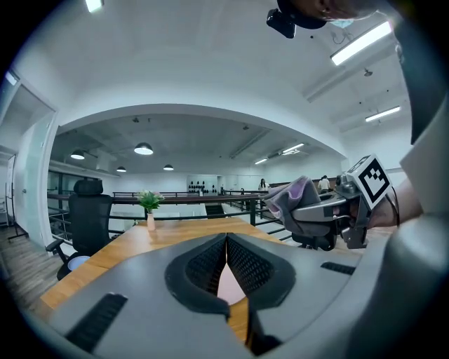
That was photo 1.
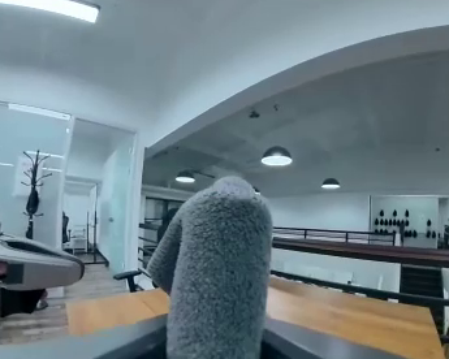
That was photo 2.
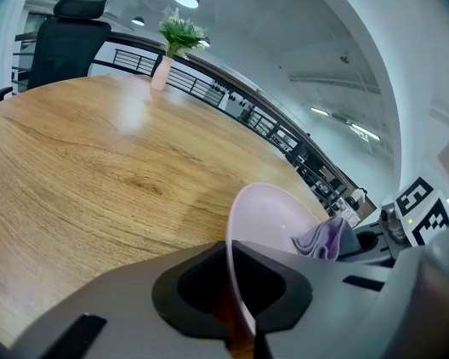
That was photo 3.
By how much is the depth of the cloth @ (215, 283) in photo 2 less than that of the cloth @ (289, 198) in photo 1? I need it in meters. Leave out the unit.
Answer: 0.1
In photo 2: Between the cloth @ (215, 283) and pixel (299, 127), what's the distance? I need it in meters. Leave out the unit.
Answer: 4.5
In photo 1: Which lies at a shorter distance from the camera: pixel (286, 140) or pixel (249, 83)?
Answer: pixel (249, 83)
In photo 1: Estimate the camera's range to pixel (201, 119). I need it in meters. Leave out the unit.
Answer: 3.0
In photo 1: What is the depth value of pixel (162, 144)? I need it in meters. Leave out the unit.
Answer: 4.0
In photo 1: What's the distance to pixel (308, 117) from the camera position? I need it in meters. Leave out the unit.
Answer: 1.9
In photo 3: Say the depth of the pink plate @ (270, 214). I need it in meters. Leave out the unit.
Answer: 0.2
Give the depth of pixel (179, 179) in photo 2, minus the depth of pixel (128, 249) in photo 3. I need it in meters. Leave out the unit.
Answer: 5.3
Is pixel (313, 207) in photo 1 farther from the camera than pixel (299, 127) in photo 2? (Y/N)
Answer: N.
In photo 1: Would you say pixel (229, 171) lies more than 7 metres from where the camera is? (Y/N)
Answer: N.
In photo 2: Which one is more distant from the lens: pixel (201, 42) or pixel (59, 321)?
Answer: pixel (201, 42)
